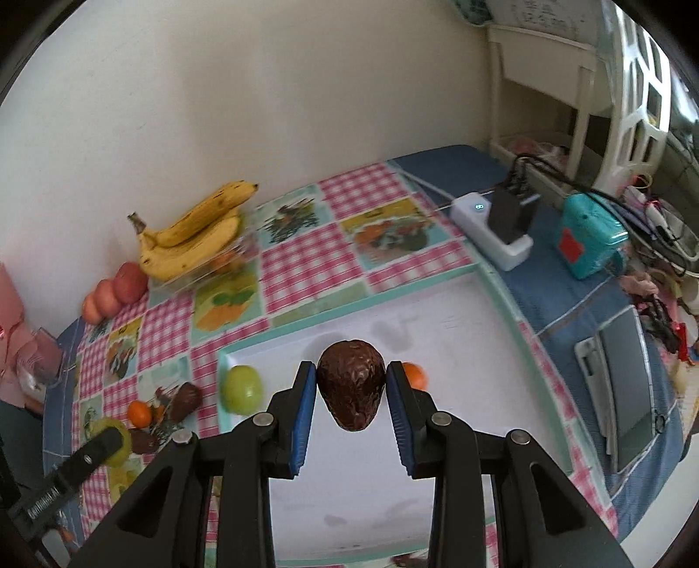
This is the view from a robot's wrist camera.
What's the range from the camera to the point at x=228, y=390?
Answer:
It's roughly 22.8 centimeters from the lens.
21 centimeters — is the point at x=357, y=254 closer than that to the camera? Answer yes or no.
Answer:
No.
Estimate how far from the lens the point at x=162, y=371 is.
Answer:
About 29.8 centimeters from the camera.
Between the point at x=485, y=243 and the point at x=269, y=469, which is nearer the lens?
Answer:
the point at x=269, y=469
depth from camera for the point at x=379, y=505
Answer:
Maybe 17.9 centimeters.
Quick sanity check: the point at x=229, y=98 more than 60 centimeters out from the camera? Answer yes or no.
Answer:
No.
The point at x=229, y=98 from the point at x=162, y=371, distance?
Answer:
That's roughly 41.3 centimeters.
